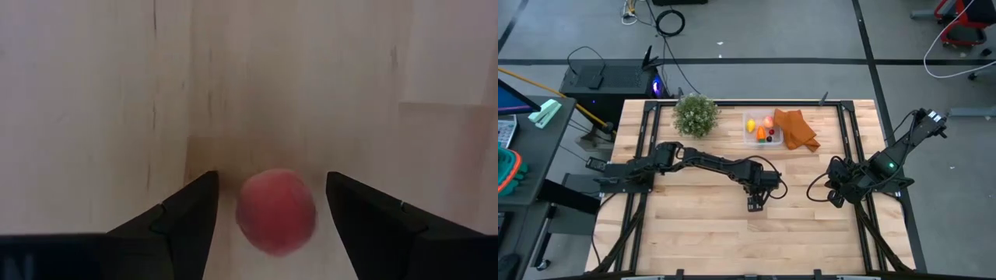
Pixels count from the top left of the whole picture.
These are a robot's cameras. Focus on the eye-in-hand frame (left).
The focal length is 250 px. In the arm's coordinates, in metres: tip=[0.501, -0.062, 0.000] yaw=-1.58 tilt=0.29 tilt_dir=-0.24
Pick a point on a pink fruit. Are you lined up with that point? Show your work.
Pink fruit: at (277, 210)
Where the gripper would land: (274, 186)
Error right in the picture ≈ -0.001 m
Error up in the picture ≈ -0.004 m
Picture right, in the arm's axes = (cos(yaw), sin(yaw)) = (cos(-1.58), sin(-1.58)) = (-0.009, -1.000)
Picture up, in the arm's axes = (-sin(yaw), cos(yaw)) = (1.000, -0.009)
Move = error right × picture right + error up × picture up = -0.001 × (-0.009, -1.000) + (-0.004) × (1.000, -0.009) = (-0.004, 0.001) m
Goal = tip + move = (0.501, -0.062) + (-0.004, 0.001) = (0.497, -0.061) m
Distance to move = √((-0.004)² + 0.001²) = 0.004 m
Lined up (within 0.02 m)? 0.004 < 0.02, so yes
